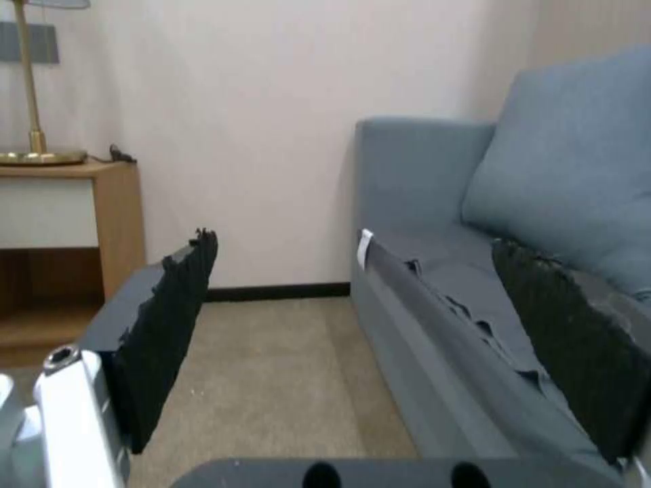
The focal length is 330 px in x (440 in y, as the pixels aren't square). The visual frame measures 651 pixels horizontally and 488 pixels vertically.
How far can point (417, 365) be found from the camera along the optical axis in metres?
0.688

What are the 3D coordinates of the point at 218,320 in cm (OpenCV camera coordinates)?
(-40.2, 21.0, 123.1)

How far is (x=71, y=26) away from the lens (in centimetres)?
111.5

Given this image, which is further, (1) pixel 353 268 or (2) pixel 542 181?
(1) pixel 353 268

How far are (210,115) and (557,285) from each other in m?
1.307

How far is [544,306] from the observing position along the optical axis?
98 mm

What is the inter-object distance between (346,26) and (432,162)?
0.512 metres

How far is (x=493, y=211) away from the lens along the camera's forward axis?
1.058 meters

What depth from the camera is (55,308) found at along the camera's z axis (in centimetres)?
111.0

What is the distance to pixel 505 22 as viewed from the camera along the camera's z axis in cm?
136.8

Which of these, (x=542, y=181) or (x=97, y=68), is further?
(x=97, y=68)

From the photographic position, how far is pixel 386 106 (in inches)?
53.04

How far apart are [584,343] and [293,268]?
1.328 meters

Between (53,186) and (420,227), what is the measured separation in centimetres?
111.4

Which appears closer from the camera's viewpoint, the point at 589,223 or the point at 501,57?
the point at 589,223

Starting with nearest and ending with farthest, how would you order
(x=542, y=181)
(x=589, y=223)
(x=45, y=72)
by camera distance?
1. (x=589, y=223)
2. (x=542, y=181)
3. (x=45, y=72)

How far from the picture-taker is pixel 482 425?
477 millimetres

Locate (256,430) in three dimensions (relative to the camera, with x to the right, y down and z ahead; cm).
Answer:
(-17.1, 34.0, 81.0)

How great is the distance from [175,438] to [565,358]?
86.3 cm

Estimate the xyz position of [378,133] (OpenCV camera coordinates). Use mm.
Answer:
(194, -313, 1219)

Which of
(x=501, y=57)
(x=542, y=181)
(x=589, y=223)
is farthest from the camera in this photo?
(x=501, y=57)

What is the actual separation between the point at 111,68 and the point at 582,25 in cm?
168.8

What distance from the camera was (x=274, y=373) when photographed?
3.254 ft
